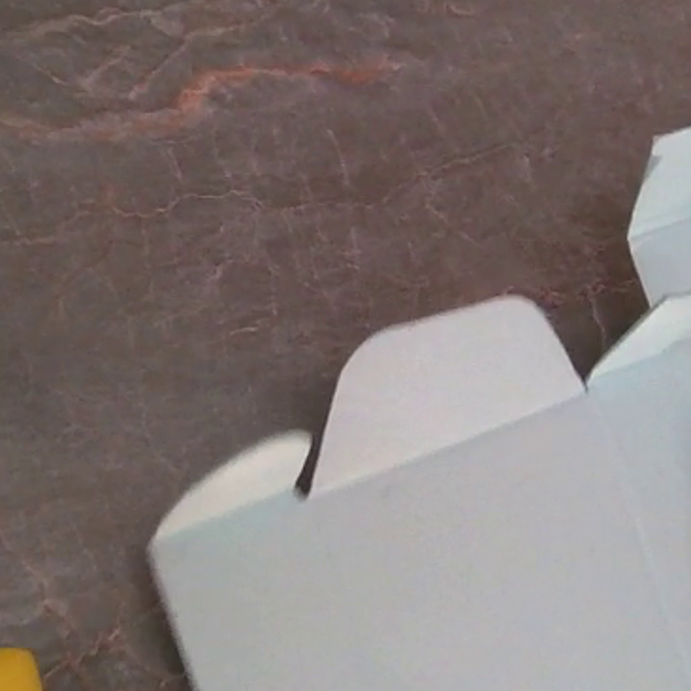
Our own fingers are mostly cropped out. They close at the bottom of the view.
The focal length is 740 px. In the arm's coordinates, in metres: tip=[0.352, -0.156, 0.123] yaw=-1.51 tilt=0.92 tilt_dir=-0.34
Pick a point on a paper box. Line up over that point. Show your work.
Paper box: at (537, 575)
Going straight down, the gripper lands at: (214, 674)
Offset right in the image ≈ 0.089 m
Offset up in the image ≈ 0.028 m
Image right, in the arm's axes = (cos(yaw), sin(yaw)) = (cos(-1.51), sin(-1.51)) = (0.061, -0.998)
Image up, in the arm's axes = (-sin(yaw), cos(yaw)) = (0.998, 0.061)
Move = offset right · image right + offset up · image up = 0.089 · (0.061, -0.998) + 0.028 · (0.998, 0.061) = (0.033, -0.087) m
Goal = tip + move = (0.352, -0.156) + (0.033, -0.087) = (0.385, -0.243) m
Length of the move = √(0.033² + (-0.087)²) = 0.093 m
Already lined up (within 0.02 m)? 0.093 ≥ 0.02, so no
